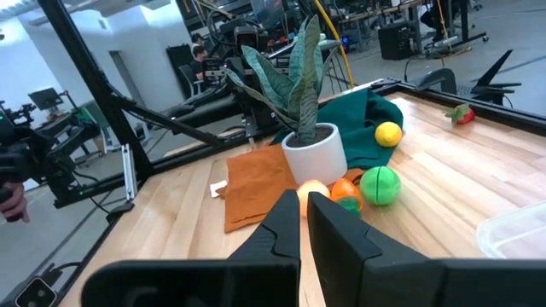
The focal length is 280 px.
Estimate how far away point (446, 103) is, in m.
0.566
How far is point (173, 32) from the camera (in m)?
5.040
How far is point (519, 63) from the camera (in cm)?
280.4
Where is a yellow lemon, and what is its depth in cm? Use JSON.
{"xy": [387, 131], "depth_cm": 47.6}
